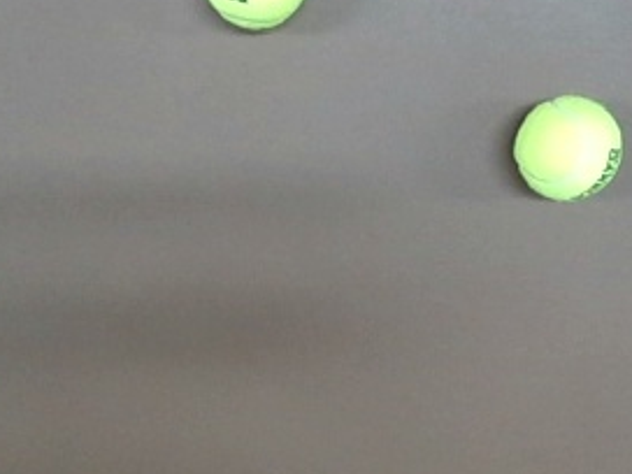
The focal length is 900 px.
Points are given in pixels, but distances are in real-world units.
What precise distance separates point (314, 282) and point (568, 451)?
0.224 meters

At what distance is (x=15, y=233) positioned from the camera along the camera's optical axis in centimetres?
65.3

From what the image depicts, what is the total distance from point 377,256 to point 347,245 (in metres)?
0.023

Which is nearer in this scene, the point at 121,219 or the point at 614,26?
the point at 614,26

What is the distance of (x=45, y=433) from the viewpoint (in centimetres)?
68.6

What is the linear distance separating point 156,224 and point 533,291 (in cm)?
27.1

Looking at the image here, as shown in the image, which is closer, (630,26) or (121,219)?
(630,26)

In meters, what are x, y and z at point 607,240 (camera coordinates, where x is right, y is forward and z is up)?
(0.204, 0.624, -0.002)

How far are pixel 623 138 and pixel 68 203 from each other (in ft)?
1.284

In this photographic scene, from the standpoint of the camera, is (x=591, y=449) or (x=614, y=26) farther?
(x=591, y=449)

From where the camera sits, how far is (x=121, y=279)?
2.149ft

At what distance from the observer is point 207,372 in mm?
666

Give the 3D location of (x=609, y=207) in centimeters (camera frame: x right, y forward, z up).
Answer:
(20.4, 61.8, 2.0)

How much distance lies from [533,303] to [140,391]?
0.961 ft

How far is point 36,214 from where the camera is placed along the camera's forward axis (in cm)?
64.9

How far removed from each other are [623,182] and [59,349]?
1.385ft

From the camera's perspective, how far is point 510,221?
24.64 inches

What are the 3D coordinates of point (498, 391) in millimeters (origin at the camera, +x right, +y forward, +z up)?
(132, 654, -111)

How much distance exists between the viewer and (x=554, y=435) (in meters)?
0.658

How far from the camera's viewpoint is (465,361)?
65.0 centimetres

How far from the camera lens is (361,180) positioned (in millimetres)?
627
